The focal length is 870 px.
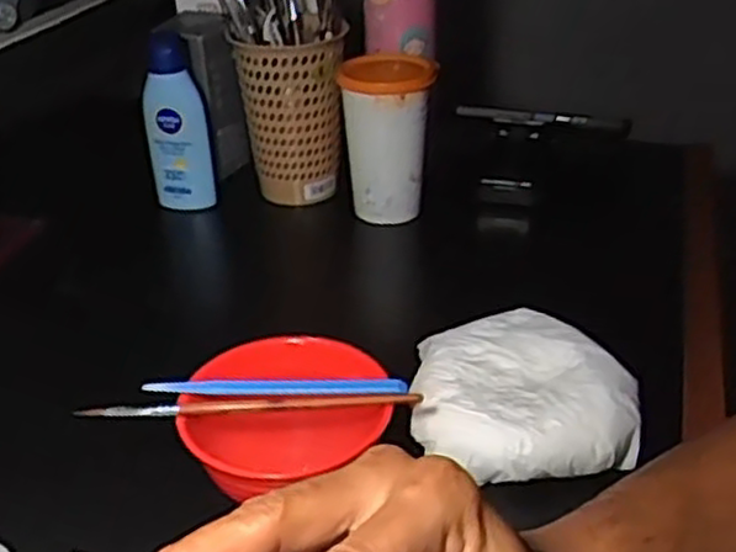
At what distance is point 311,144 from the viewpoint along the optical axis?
727 mm

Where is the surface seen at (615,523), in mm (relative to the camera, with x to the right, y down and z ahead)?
(96, 96, 338)

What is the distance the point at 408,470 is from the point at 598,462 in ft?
0.69

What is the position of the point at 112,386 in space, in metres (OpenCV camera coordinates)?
(-0.204, 0.088, 0.693)

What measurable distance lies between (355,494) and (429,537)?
0.099 feet

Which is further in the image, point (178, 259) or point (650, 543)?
point (178, 259)

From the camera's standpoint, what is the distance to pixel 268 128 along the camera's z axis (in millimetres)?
717

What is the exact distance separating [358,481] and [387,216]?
0.45 metres

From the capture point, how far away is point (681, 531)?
339mm

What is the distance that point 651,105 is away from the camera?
147.9 cm

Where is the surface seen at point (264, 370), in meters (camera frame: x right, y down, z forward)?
(-0.059, 0.054, 0.500)

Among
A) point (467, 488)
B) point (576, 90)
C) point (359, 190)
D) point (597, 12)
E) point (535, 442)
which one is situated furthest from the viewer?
point (576, 90)

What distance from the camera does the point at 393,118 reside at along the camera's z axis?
664 millimetres

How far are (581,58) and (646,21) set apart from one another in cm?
11.0

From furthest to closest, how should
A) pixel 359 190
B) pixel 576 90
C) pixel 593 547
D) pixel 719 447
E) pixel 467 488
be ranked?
pixel 576 90
pixel 359 190
pixel 719 447
pixel 593 547
pixel 467 488

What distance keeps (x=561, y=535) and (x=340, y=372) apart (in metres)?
0.20

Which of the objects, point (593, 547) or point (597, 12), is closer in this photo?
point (593, 547)

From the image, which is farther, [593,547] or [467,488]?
[593,547]

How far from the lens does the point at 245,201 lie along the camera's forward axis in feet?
2.53

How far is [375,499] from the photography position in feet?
0.91

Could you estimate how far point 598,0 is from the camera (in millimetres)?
1244

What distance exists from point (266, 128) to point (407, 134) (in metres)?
0.12

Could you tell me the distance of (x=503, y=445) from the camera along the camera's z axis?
0.45 metres
